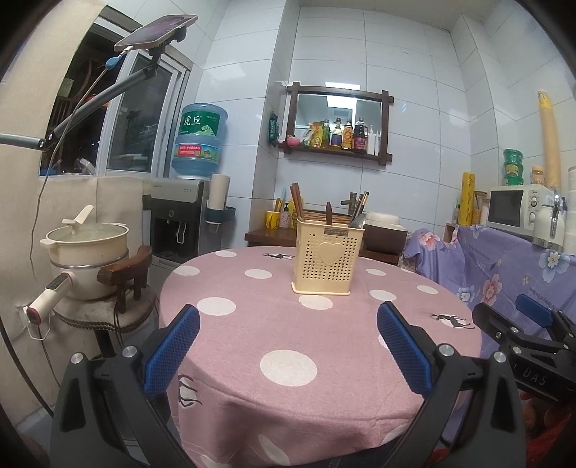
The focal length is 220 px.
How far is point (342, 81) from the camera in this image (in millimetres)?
1297

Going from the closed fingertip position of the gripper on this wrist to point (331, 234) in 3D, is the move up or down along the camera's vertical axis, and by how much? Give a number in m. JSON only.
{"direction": "up", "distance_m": 0.049}

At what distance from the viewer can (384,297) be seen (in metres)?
0.489

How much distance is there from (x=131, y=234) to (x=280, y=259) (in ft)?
2.591

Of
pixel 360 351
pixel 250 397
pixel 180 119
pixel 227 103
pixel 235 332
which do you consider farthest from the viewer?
pixel 227 103

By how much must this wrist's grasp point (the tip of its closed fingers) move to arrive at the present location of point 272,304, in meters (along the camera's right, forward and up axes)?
(-0.030, 0.280, -0.085)

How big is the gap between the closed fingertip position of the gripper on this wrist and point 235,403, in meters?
0.161

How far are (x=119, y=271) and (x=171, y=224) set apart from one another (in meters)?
0.662

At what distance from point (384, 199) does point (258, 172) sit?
85.9cm

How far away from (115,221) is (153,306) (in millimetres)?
548

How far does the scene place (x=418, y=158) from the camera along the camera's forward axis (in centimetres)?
128.9

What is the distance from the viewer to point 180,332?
86 millimetres

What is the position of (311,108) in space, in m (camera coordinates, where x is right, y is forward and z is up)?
(0.166, 1.395, 0.972)

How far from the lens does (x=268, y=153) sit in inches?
50.97

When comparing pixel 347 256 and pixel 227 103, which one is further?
pixel 227 103

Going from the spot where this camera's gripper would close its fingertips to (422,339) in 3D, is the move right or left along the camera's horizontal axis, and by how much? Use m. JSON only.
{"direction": "right", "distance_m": 0.055}

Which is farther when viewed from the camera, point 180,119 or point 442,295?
point 180,119

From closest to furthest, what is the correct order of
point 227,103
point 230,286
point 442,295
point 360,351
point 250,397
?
1. point 250,397
2. point 360,351
3. point 230,286
4. point 442,295
5. point 227,103

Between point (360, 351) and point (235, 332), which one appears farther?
point (235, 332)

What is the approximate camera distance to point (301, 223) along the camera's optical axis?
1.458 feet

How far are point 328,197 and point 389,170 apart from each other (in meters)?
0.476

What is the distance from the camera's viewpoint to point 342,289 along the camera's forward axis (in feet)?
1.594

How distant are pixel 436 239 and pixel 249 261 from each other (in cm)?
91.2

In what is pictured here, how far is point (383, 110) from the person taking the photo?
1.254 m

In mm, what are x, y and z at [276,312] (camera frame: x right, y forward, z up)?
(-22, 383, -127)

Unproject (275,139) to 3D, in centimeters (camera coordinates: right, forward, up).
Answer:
(-7.6, 121.3, 60.6)

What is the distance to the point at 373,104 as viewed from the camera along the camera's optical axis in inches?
50.85
